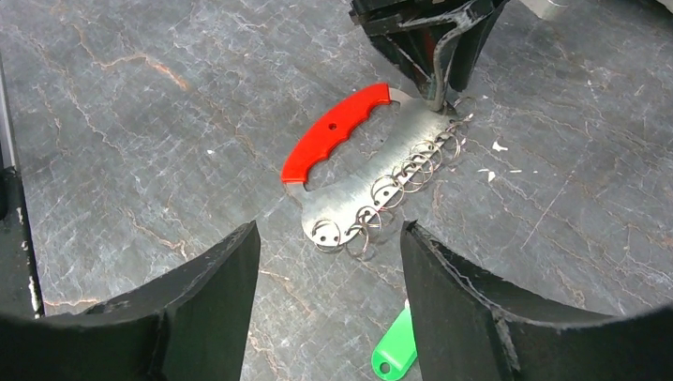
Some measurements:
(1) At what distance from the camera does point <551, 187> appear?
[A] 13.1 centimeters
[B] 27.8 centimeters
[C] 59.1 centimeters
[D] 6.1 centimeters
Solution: [B]
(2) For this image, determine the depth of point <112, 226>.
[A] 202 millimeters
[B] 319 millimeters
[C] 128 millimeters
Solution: [B]
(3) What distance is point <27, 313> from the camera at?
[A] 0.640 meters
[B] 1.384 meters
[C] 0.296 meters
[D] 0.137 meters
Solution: [C]
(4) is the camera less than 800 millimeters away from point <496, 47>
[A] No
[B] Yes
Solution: [B]
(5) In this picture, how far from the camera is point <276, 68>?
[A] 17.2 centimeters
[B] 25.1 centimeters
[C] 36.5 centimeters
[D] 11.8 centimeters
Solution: [C]
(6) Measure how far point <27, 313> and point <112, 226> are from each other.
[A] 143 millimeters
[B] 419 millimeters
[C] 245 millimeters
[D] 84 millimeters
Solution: [D]
